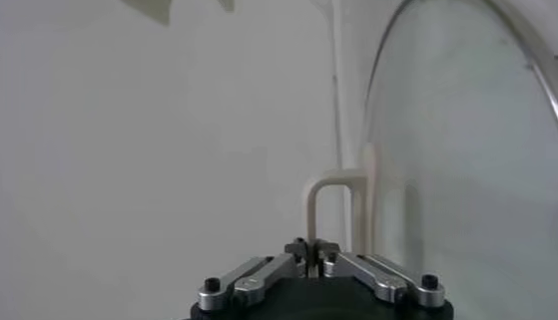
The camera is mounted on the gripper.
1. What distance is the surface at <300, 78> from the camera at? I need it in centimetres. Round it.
roughly 55 cm
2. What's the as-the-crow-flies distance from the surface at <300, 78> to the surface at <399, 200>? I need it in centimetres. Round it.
roughly 35 cm
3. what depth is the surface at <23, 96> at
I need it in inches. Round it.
roughly 23 in
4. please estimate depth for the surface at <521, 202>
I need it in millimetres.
roughly 115 mm
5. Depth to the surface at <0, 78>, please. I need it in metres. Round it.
roughly 0.58 m
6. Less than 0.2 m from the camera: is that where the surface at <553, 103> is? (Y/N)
Y
